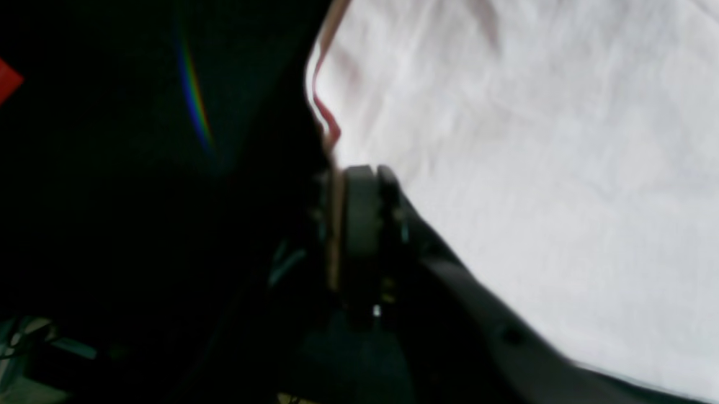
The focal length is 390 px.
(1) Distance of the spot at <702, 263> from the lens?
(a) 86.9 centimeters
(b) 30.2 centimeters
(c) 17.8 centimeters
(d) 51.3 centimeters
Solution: c
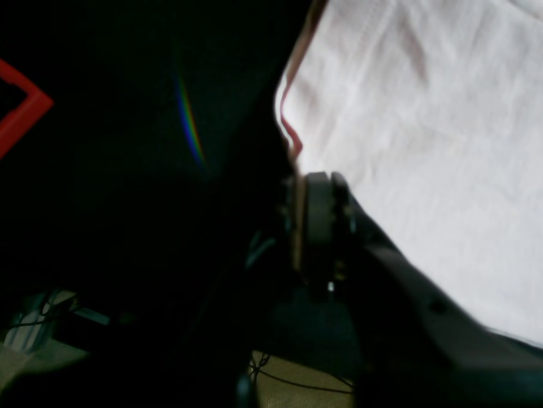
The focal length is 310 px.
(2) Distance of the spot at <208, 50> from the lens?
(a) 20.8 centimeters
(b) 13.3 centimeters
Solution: b
